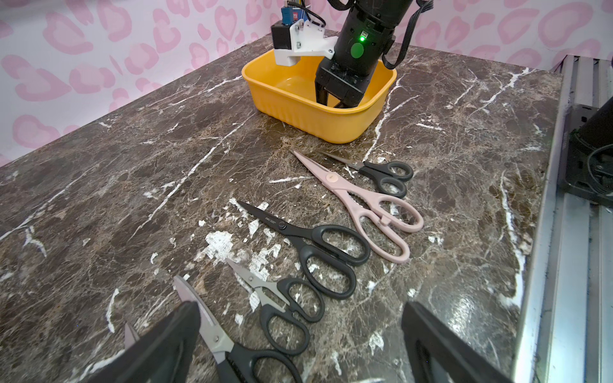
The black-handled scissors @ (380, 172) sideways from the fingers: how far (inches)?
Right: 4.4 inches.
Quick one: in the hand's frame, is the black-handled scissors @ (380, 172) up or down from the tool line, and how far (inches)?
Down: 1.0 inches.
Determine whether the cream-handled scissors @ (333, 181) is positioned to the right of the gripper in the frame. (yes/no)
Yes.
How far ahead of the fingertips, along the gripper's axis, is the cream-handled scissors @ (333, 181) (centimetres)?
19.8 centimetres.
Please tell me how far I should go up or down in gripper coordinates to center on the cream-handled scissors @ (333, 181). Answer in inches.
Down: 1.2 inches.
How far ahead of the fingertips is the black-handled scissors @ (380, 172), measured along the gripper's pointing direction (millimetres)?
212 millimetres.
